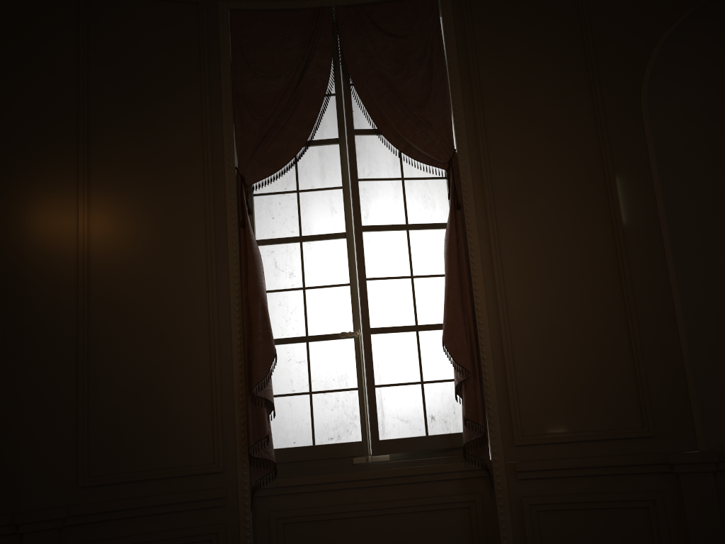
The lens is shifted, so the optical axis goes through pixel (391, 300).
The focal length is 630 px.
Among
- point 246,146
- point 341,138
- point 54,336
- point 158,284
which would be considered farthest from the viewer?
point 341,138

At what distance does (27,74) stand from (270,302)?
179cm

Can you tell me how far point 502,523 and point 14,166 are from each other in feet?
10.4

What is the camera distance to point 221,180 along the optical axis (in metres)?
3.65

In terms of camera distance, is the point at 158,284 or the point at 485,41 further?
the point at 485,41

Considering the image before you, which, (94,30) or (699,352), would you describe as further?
(94,30)

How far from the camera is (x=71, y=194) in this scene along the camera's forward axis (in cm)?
337

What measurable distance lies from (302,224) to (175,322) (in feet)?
3.21

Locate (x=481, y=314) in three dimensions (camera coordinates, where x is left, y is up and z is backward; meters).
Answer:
(-0.50, -0.07, -3.50)

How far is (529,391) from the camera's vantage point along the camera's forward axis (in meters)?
3.37

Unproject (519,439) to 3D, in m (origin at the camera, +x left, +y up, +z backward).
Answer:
(-0.68, -0.73, -3.33)

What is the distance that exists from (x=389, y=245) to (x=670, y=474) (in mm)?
1945

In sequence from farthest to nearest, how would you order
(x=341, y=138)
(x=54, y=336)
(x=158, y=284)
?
(x=341, y=138), (x=158, y=284), (x=54, y=336)

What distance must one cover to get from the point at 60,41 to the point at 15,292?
4.76 ft

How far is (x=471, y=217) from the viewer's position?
3.60m

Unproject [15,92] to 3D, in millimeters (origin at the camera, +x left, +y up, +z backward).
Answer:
(1999, 1107, -3335)

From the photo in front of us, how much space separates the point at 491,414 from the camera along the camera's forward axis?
339 centimetres

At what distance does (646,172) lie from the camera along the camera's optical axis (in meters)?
3.30

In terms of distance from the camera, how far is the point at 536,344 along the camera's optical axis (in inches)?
134

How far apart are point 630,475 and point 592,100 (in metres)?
2.01

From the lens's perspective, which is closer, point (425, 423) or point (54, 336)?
point (54, 336)

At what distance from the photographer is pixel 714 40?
11.2 feet

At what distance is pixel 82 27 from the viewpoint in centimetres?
355
